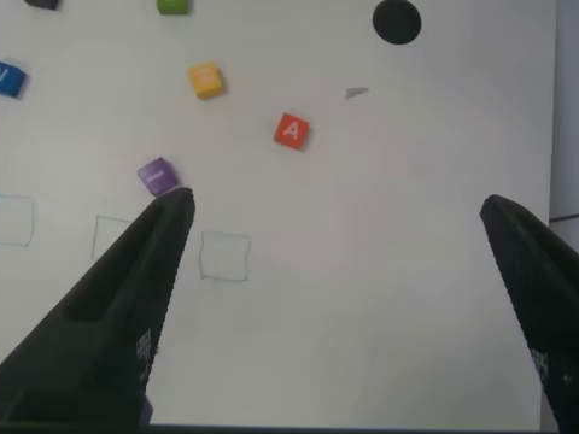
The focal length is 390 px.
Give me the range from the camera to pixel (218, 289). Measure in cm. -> Estimated at 41.4 cm.
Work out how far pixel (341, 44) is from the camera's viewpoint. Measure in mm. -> Estimated at 452 mm.
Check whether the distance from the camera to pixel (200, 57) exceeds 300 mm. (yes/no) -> Yes
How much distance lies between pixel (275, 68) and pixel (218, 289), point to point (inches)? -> I get 10.0 in.
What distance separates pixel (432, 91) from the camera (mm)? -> Maybe 451 mm.
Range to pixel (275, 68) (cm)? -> That's 44.4 cm.
